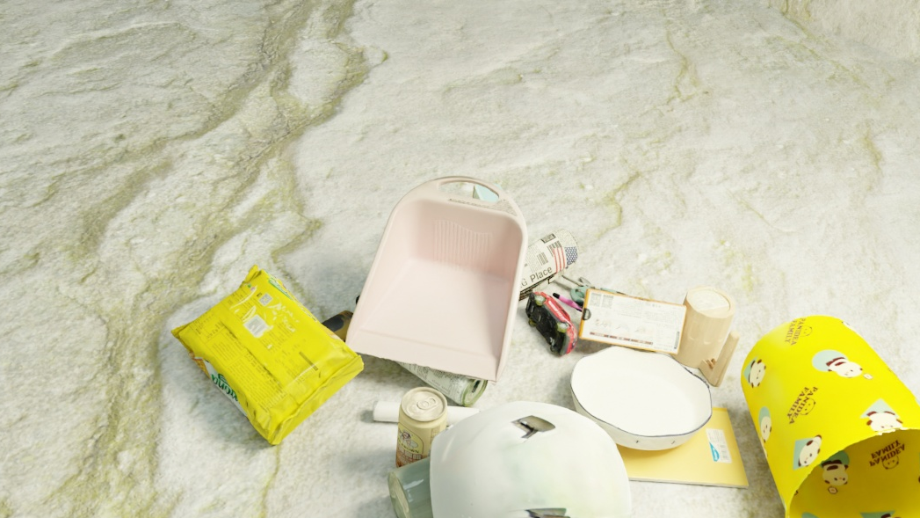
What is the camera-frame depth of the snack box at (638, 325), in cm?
121.3
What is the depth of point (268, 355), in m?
1.03
